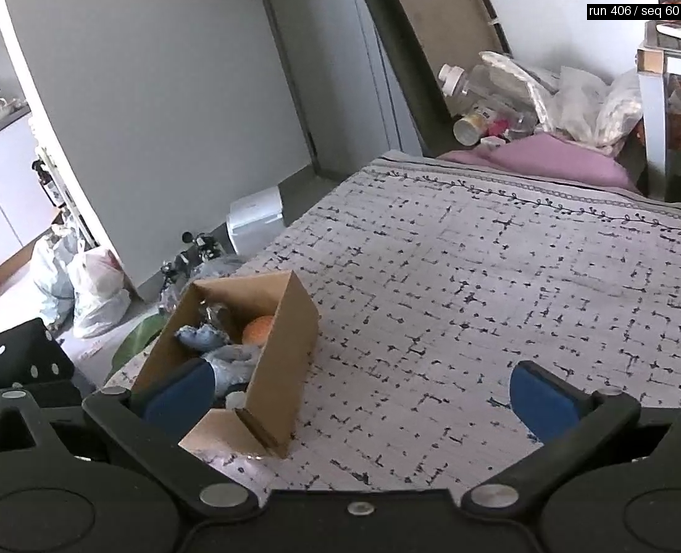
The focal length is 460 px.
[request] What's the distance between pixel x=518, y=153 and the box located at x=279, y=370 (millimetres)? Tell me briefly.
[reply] Estimated: 587 millimeters.
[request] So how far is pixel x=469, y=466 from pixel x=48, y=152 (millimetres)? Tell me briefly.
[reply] Estimated: 1667 millimeters.
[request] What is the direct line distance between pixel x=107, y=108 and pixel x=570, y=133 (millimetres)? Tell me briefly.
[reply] approx 1311 millimeters
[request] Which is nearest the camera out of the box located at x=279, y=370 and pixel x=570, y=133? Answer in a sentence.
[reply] The box located at x=279, y=370 is closest.
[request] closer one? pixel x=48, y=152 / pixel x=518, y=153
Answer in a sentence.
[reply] Pixel x=518, y=153 is nearer the lens.
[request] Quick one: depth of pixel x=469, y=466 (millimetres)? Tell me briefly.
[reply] Maybe 371 millimeters.
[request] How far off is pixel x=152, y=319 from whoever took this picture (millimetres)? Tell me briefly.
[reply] 1455 millimeters or so.
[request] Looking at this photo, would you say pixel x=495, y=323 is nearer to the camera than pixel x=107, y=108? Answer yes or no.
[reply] Yes.
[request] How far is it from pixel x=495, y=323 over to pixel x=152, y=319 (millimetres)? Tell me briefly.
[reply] 1252 millimeters
